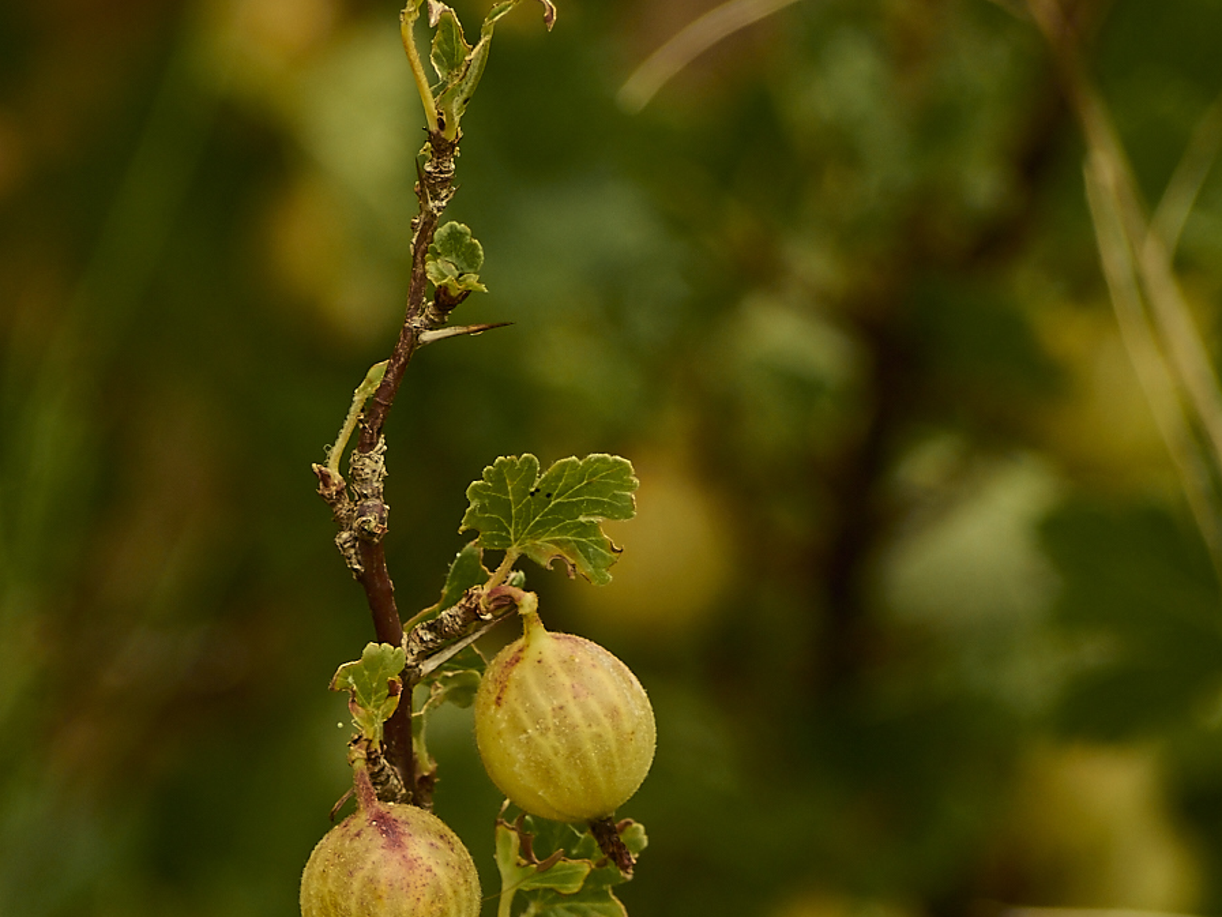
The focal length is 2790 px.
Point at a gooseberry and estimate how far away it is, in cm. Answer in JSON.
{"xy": [563, 725], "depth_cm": 22.3}
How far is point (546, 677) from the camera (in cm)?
22.5
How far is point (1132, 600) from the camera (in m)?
0.36
